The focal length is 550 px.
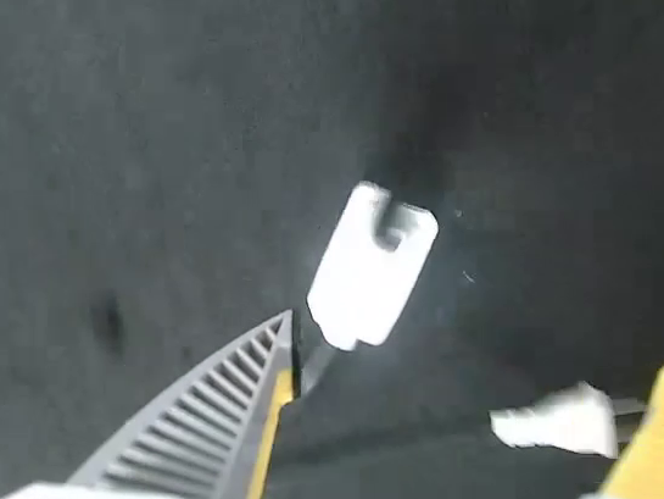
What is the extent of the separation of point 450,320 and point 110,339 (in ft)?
0.45

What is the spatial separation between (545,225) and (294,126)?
98 millimetres

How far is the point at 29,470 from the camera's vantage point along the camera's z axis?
246 mm

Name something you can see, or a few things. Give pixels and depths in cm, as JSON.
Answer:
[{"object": "loose two-prong plug", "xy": [553, 420], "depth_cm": 22.5}, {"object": "white outlet socket", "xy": [370, 267], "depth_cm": 19.2}]

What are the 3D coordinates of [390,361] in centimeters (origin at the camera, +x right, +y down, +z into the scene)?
(2.3, 4.5, 22.2)

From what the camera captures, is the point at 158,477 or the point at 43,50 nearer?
the point at 158,477

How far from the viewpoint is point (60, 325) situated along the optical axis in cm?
22.6

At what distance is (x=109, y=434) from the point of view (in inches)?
9.47

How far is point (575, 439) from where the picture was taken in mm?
227

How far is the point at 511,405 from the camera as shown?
0.23m

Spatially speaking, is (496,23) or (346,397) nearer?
(496,23)

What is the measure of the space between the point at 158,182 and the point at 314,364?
9.3 centimetres

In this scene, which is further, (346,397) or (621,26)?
(346,397)

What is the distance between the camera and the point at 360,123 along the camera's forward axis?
0.20 metres

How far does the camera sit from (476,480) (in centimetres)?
23.5

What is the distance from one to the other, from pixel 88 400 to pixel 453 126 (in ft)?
0.61

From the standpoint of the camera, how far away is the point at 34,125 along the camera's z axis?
0.666 feet

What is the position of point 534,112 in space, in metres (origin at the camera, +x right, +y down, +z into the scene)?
(0.070, -0.047, 0.193)
